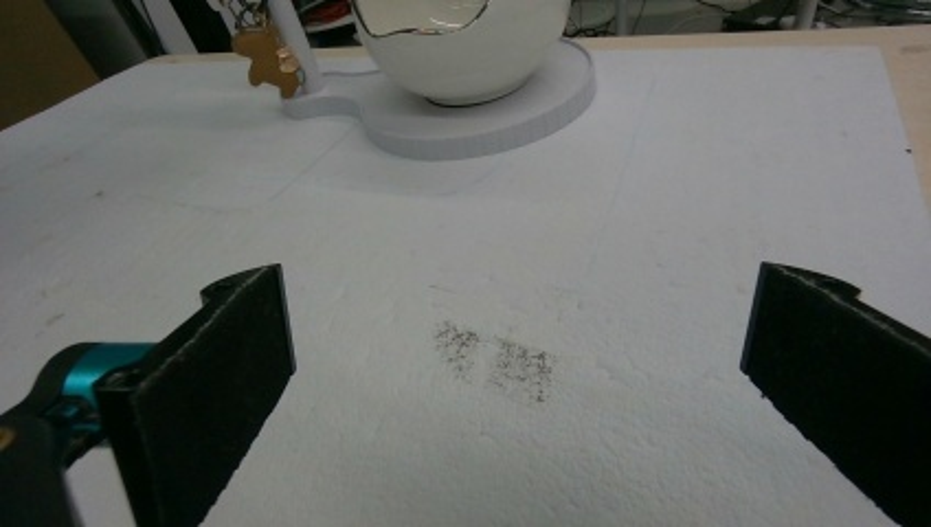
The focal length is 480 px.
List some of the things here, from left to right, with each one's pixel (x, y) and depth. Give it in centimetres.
grey round stand: [398, 121]; 31.7 cm
white ceramic bowl: [442, 51]; 26.4 cm

